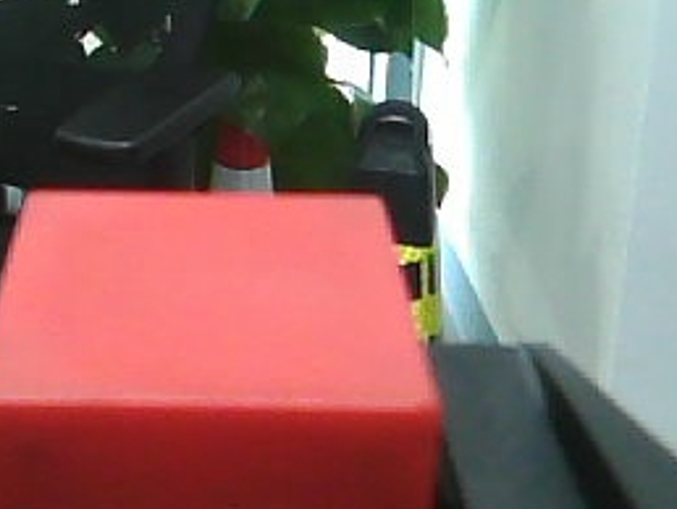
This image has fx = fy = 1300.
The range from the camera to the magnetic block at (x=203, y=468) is 9 cm.
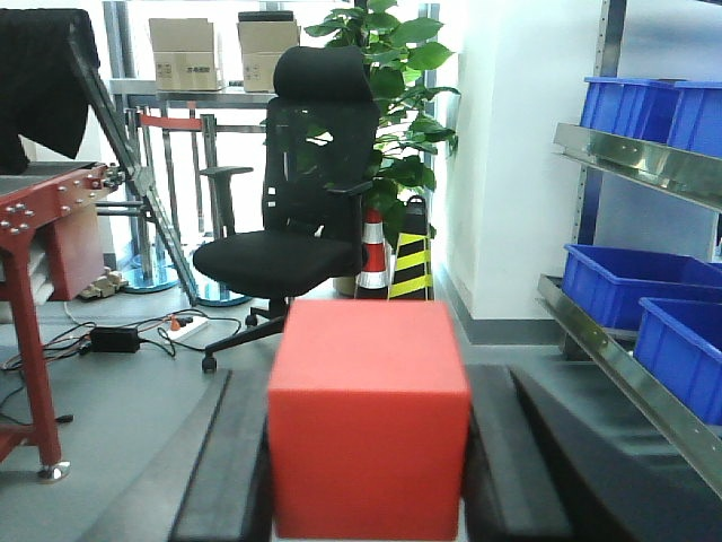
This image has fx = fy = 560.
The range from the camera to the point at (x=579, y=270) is 183 cm.
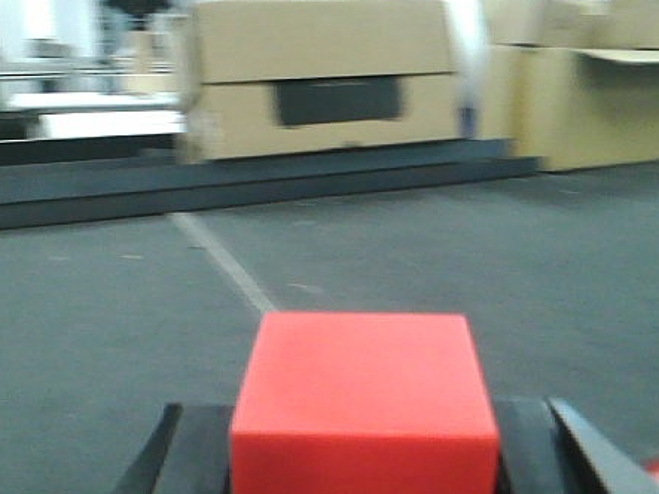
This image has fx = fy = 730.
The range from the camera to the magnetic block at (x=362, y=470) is 9 cm.
